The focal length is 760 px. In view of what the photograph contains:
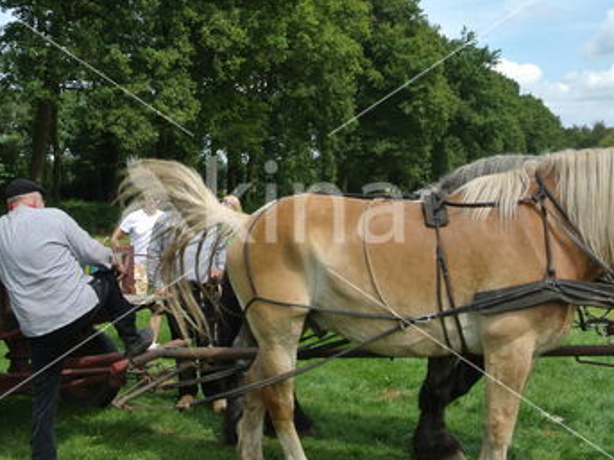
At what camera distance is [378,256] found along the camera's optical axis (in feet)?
15.5

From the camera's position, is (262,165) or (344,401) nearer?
(344,401)

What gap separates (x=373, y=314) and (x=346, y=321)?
0.77 ft

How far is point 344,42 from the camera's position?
106 feet

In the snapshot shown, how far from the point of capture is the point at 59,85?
24.7 m

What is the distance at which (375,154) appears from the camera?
40.7m

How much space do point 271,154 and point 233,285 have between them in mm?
29520

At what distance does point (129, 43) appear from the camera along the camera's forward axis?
82.2 ft

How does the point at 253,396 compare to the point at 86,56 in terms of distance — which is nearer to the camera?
the point at 253,396

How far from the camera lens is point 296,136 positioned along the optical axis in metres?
34.3

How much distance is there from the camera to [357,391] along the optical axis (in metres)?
7.42

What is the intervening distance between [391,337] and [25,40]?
21581 mm

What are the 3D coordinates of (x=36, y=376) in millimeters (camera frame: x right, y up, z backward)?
(-1872, -1015, -5215)

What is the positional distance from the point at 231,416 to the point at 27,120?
141 ft

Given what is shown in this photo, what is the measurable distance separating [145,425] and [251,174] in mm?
29232

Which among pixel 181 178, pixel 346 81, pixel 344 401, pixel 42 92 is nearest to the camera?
pixel 181 178

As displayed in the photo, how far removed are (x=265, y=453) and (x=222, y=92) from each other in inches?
943

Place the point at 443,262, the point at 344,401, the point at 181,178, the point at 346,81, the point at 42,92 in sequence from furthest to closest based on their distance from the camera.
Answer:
the point at 346,81 → the point at 42,92 → the point at 344,401 → the point at 181,178 → the point at 443,262

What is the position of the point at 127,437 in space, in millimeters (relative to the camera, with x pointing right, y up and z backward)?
(-1418, -1639, -6017)

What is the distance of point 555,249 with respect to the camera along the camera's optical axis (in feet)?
14.9

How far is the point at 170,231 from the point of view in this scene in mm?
5641

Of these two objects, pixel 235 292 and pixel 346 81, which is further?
pixel 346 81

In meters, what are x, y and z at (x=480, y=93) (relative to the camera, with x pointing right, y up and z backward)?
(11.63, 9.17, -51.74)
